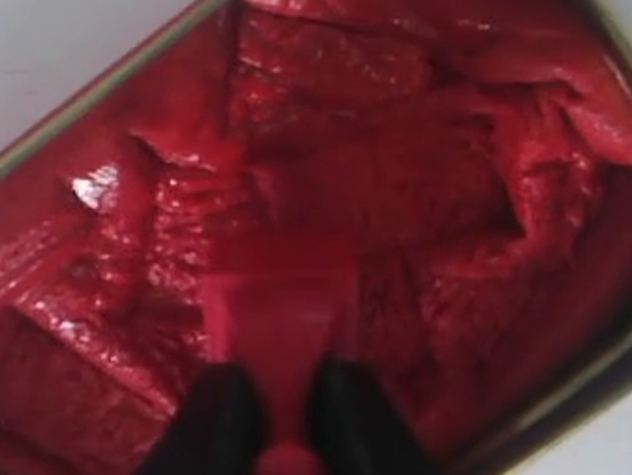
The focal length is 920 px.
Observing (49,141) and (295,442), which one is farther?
(49,141)

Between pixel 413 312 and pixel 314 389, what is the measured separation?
0.027 m

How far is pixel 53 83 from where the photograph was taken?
0.138 m

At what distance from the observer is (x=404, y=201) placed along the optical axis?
130mm

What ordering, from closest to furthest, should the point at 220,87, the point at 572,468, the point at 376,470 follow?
the point at 376,470, the point at 220,87, the point at 572,468

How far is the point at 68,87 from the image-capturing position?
0.138 m

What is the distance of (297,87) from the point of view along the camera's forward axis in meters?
0.127

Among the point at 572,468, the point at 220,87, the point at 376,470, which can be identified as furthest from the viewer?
the point at 572,468

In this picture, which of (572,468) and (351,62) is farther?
(572,468)

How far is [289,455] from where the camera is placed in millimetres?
101

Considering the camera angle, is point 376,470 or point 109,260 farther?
point 109,260

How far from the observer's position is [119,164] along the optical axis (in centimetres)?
12.8

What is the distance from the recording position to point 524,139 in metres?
0.129

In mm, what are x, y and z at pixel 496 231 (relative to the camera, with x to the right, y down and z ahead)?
(25, -1, 132)

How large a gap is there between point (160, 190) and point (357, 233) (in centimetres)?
2.8

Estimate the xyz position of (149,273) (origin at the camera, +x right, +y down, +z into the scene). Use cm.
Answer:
(-2.4, 0.5, 13.1)

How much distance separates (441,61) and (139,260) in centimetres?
5.1

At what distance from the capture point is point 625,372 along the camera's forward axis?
6.28 inches

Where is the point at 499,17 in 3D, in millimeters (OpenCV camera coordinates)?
(25, -30, 125)

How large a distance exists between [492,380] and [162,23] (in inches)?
2.82

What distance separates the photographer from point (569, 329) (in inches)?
5.34

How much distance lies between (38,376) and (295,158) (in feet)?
0.166
